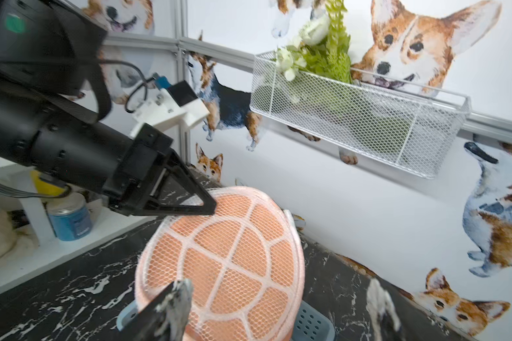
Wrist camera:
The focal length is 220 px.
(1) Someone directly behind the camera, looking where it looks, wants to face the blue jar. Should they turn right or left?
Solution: Left
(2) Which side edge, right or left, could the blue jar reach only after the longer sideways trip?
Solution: Right
